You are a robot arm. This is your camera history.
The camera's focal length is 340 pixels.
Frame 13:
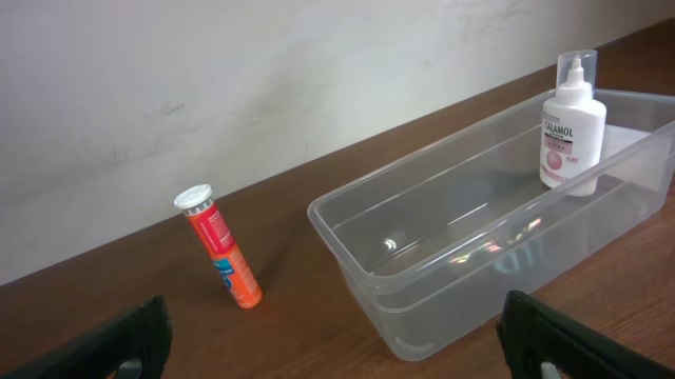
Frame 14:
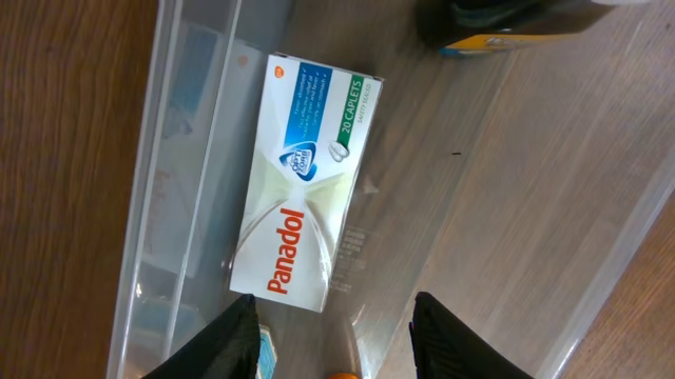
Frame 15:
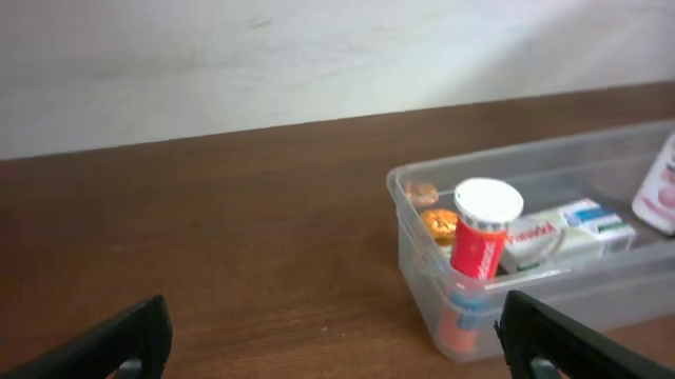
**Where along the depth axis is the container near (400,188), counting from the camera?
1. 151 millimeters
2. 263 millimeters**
2

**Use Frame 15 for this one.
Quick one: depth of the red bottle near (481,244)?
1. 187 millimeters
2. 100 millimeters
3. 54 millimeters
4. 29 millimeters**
1

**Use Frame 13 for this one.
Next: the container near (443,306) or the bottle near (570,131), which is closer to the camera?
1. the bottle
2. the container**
2

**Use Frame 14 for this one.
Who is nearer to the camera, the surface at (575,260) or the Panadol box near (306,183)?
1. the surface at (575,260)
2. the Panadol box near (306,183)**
2

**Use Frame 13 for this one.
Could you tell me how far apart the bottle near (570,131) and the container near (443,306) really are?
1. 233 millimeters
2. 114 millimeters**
1

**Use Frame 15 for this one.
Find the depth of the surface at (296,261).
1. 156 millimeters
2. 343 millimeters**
2

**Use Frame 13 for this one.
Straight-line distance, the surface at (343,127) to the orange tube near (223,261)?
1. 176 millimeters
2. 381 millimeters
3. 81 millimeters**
2

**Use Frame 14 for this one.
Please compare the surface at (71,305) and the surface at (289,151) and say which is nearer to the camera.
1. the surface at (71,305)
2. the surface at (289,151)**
2

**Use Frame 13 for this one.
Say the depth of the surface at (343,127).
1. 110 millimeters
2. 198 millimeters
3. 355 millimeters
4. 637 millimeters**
4

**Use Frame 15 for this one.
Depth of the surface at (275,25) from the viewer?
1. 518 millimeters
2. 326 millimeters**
1

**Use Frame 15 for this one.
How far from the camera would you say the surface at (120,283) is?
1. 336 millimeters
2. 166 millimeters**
1

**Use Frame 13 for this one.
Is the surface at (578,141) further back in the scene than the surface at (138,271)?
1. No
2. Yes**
1

